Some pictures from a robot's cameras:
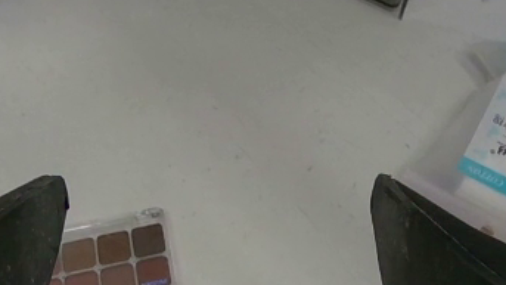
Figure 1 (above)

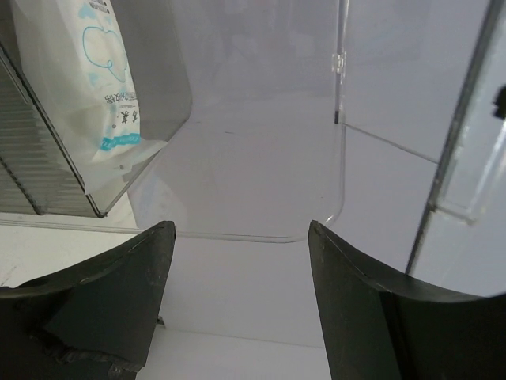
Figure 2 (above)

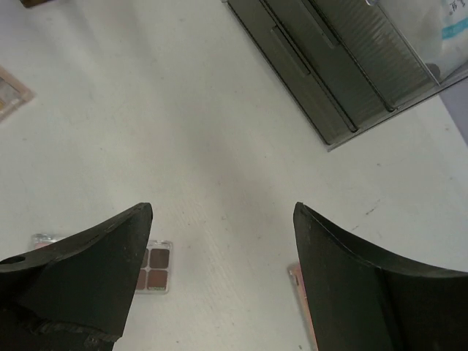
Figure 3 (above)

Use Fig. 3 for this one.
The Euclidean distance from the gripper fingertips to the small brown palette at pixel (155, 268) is 17.3 centimetres.
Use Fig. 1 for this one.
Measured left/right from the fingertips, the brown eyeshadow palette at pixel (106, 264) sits 7.5 centimetres left.
